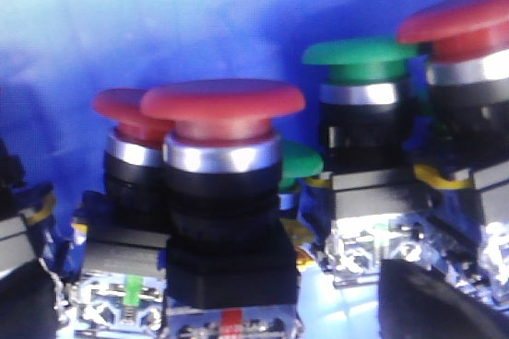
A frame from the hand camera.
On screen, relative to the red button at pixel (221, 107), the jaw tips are lower.
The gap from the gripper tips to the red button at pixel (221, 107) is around 5 centimetres.
